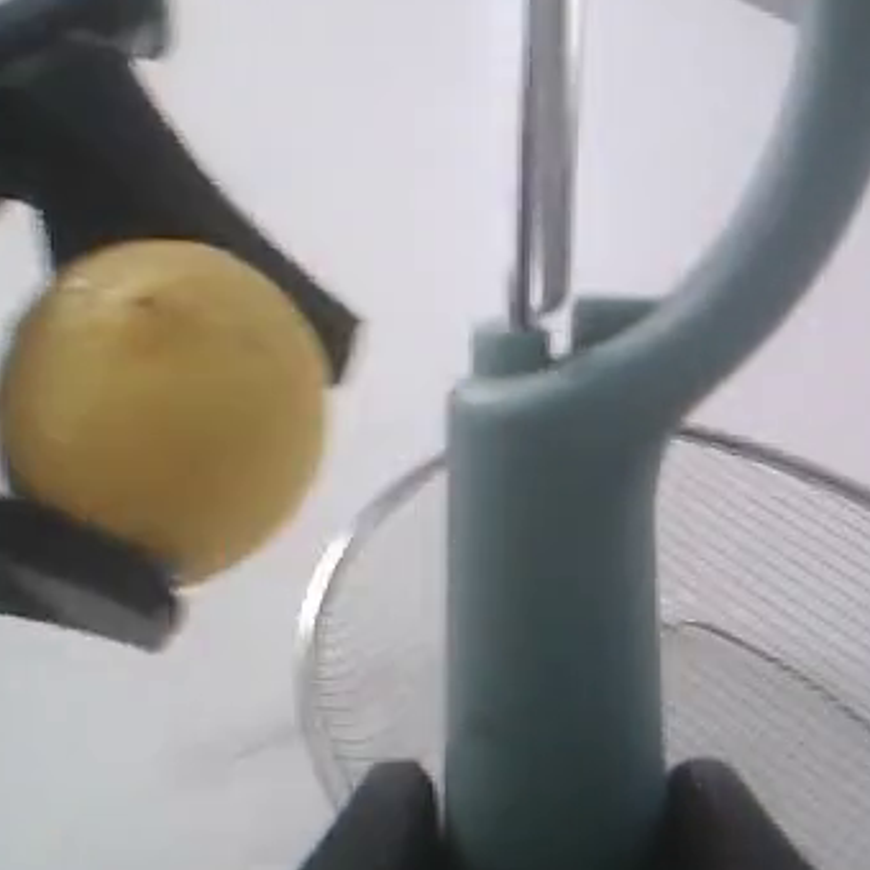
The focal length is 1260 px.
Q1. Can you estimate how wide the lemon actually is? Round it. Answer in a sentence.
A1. A gripper closing on the lemon needs an opening of about 2 inches.

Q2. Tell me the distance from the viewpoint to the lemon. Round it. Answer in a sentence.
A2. The distance between the lens and the lemon is 8 inches.

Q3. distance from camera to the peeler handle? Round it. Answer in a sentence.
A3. The depth at the peeler handle is 4 inches.

